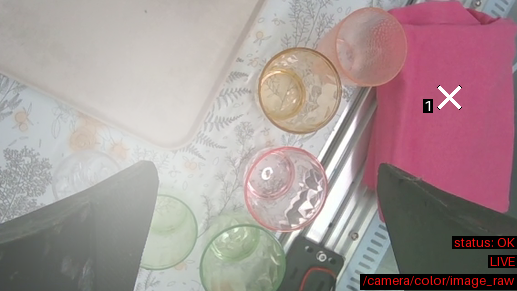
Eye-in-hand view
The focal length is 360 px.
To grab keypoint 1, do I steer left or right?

right

